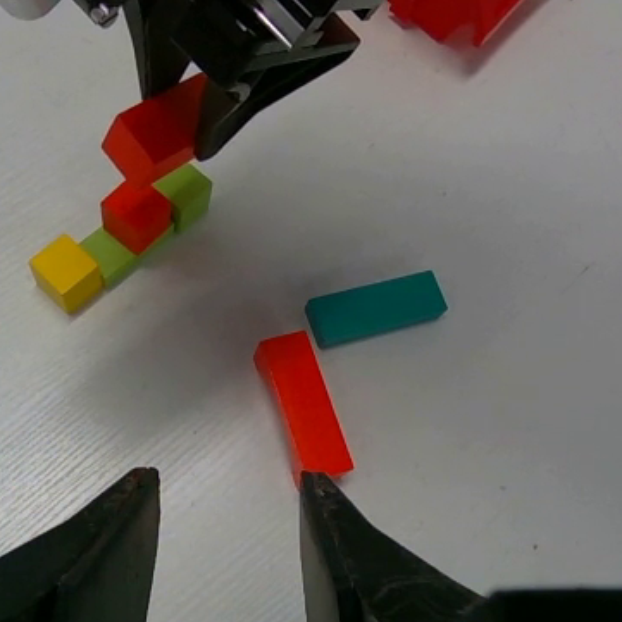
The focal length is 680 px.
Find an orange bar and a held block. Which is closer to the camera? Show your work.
Orange bar: at (302, 404), depth ≈ 33.5 cm
Held block: at (155, 131), depth ≈ 27.2 cm
Compare the depths: 27.2 < 33.5
Closer to the camera: held block
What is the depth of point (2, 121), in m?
0.377
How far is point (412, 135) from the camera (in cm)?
41.6
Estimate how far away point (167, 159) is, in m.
0.275
